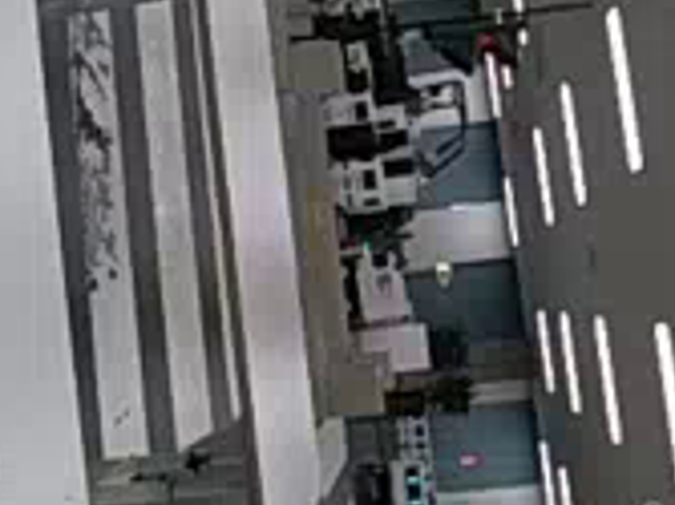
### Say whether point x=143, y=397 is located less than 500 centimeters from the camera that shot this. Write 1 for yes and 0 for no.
1

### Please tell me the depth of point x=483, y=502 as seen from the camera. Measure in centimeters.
1066.0 centimeters

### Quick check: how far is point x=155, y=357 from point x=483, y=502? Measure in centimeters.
823.1 centimeters

